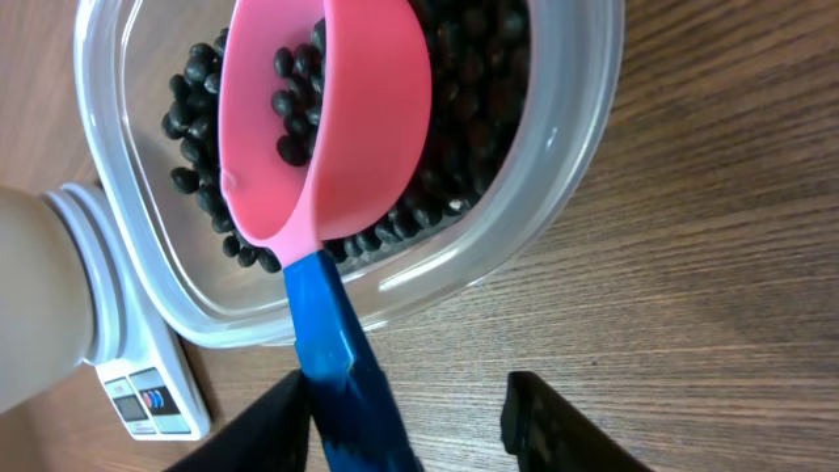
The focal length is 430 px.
Question: Which way must you shift to be aligned with the handle at (354, 408): left or right?
Answer: left

Question: how far should the hand go to the side and up or down to be in front of the bowl at (417, 264)
In centimetres, please. No need to be exact.
Answer: 0 centimetres right, then 3 centimetres up

Question: Robot, how far are your fingertips from the scoop at (374, 118) (centimetres)? No need to be exact.
Answer: about 6 centimetres

